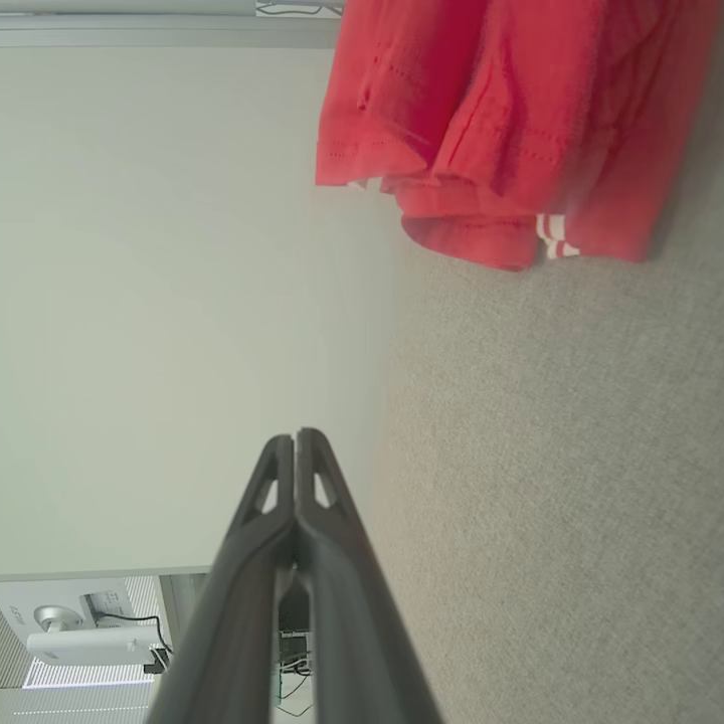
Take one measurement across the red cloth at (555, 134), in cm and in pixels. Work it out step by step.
Physical size ≈ 14.4 cm
Endpoints: (320, 134), (687, 134)
Size in pixels = 687 - 320 = 367 px
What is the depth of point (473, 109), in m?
0.15
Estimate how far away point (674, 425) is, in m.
0.15
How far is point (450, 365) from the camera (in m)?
0.30
